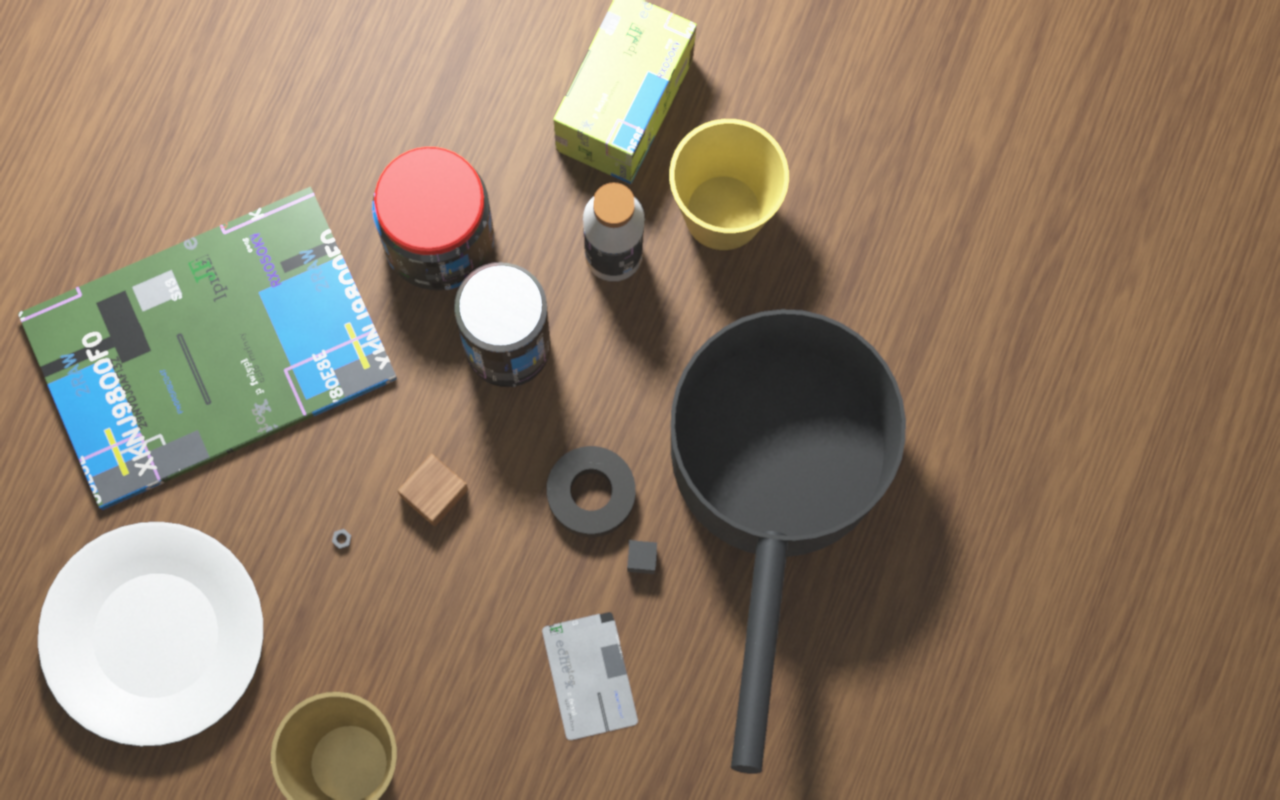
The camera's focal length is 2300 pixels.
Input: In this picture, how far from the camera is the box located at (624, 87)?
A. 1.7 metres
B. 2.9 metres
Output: A
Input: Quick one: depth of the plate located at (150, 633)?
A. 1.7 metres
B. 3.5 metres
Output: A
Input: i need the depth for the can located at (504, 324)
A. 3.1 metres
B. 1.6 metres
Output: B
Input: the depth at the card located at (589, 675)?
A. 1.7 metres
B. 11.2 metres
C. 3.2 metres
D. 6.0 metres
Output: A
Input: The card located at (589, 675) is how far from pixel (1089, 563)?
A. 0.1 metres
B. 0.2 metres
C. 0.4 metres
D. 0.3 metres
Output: C
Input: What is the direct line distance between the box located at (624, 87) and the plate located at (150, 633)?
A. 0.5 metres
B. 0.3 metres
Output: A
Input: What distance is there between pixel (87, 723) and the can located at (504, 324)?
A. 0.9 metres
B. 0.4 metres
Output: B
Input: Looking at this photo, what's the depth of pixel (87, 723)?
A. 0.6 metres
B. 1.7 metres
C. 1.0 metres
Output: B
